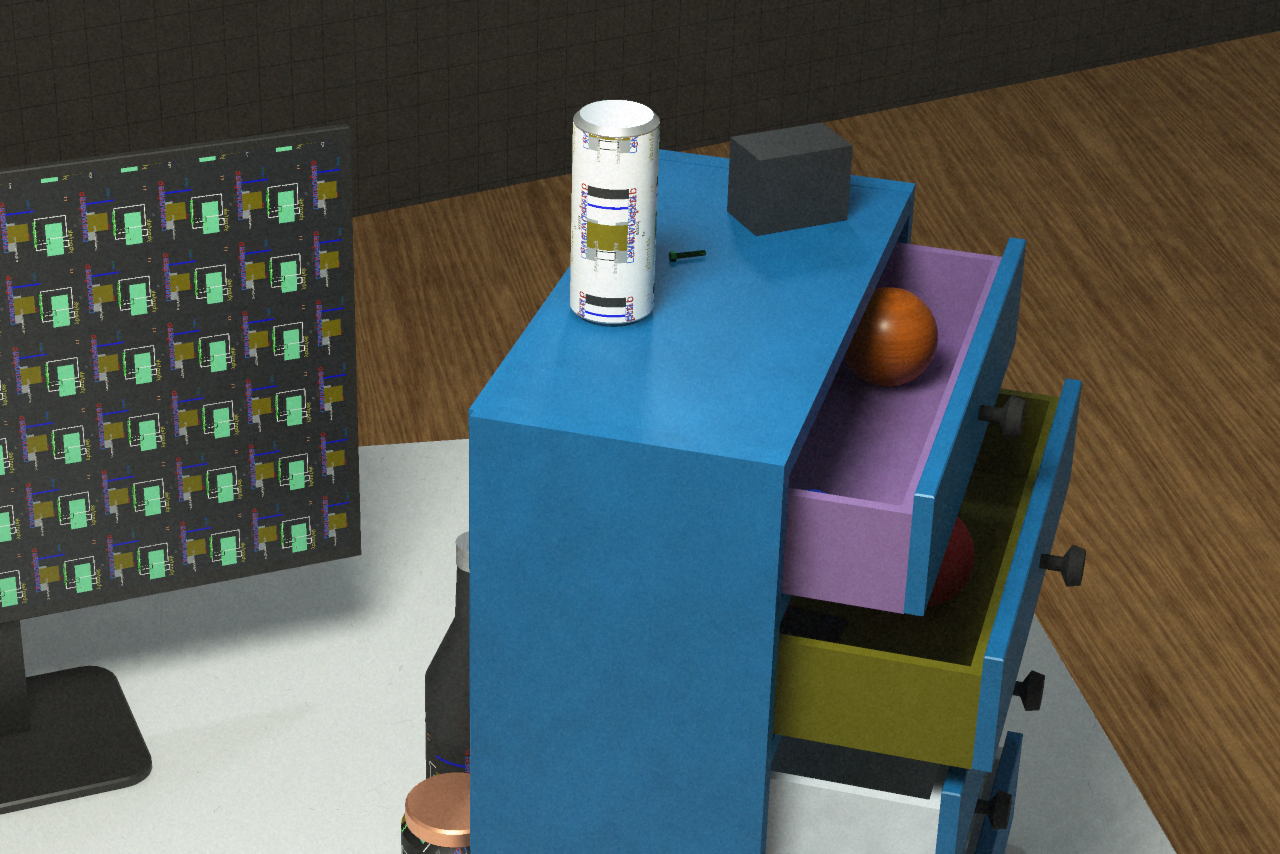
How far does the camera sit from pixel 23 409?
79.36 inches

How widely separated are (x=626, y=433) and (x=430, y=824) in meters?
0.426

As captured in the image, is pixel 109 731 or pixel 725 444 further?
pixel 109 731

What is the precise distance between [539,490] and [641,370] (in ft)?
0.343

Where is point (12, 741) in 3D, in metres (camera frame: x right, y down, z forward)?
(-0.504, 0.253, 2.148)

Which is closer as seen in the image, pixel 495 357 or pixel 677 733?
pixel 677 733

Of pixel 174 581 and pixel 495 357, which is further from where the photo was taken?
pixel 495 357

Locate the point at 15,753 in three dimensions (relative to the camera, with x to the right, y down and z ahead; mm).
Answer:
(-499, 261, 2134)

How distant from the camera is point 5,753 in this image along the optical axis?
7.000ft

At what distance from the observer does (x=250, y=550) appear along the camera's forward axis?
2153 mm

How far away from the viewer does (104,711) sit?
86.14 inches

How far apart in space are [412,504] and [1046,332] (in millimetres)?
1952

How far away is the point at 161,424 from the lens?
6.785 ft

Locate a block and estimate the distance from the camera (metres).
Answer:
(789,178), 1.789 metres

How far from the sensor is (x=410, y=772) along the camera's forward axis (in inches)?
84.38

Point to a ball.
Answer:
(893,338)

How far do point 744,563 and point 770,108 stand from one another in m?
3.421

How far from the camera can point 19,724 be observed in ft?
7.068

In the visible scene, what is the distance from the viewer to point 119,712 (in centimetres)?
218.7
